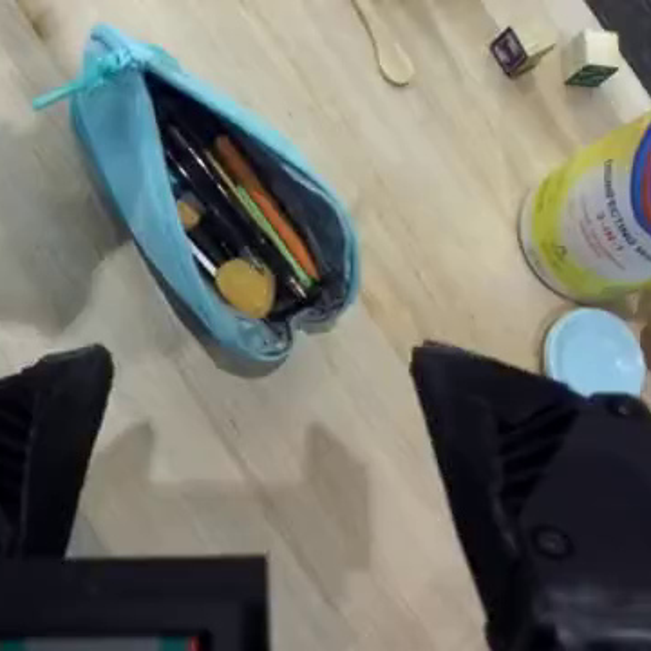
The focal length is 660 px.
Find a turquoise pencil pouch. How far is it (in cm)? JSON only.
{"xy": [138, 100], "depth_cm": 35.9}
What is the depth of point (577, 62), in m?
0.515
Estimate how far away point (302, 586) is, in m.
0.427
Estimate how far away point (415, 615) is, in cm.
43.8
